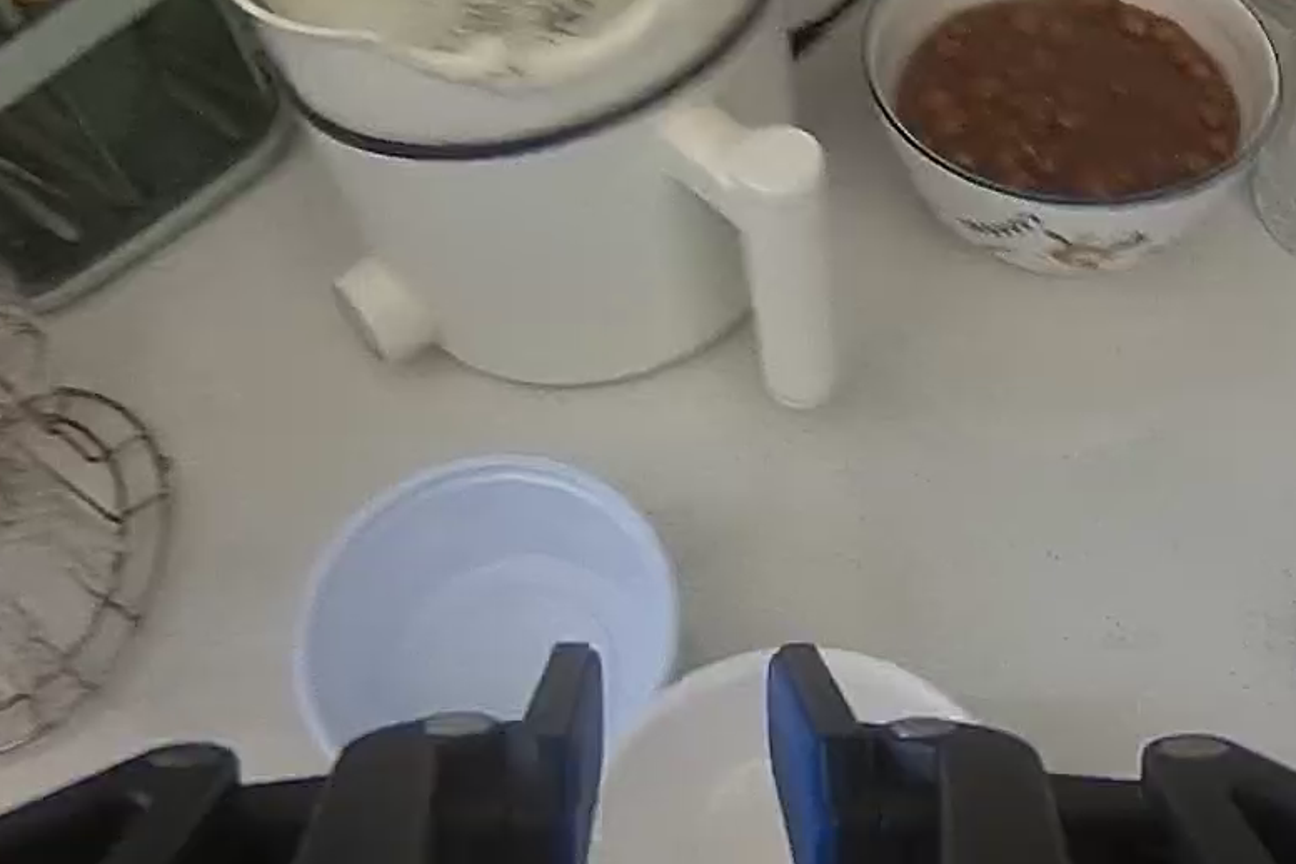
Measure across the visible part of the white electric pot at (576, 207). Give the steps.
Real size ≈ 15.4 cm
Opposite edges: (291, 87), (786, 46)
Apparent size = sqrt((786 - 291)^2 + (87 - 46)^2) = 497 px
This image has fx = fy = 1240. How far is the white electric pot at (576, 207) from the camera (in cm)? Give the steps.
Depth = focal length * real size / apparent size = 1240 * 15.4 / 497 = 38.4 cm
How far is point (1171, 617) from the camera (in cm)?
36.8
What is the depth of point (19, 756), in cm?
39.9
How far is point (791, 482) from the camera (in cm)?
41.8
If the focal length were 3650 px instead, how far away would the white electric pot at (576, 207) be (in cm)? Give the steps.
Depth = focal length * real size / apparent size = 3650 * 15.4 / 497 = 113.1 cm
